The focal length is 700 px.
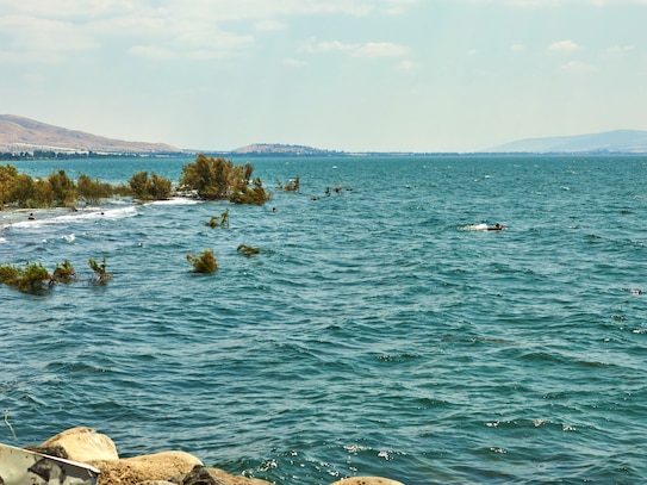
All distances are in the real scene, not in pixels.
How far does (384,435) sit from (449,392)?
3.44m

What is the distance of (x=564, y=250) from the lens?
151ft

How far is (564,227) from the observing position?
194 ft

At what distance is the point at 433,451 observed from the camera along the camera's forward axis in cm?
1537

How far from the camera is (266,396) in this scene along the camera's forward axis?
18.9 m

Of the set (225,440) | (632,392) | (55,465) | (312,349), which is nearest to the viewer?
(55,465)

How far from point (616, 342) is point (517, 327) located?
3.49 meters

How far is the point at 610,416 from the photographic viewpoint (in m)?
17.4

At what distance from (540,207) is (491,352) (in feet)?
192

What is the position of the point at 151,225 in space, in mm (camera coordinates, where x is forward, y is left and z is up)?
(57451, 14040, 1363)

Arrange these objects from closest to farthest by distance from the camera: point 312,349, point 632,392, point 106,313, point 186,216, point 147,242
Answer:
1. point 632,392
2. point 312,349
3. point 106,313
4. point 147,242
5. point 186,216

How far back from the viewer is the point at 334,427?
54.6 ft

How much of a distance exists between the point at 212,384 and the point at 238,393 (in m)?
1.06

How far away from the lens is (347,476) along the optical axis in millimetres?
14187

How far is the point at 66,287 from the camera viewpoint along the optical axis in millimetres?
33160

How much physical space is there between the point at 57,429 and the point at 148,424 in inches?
82.2

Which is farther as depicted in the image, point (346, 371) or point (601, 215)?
point (601, 215)

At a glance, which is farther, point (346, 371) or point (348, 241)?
point (348, 241)

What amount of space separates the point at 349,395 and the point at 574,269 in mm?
23907

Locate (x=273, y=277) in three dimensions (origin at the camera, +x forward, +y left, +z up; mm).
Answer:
(37250, 2650, -1831)

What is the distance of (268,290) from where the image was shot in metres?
33.6

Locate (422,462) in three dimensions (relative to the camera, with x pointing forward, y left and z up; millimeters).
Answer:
(14762, -2069, -4613)

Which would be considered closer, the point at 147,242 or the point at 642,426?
the point at 642,426
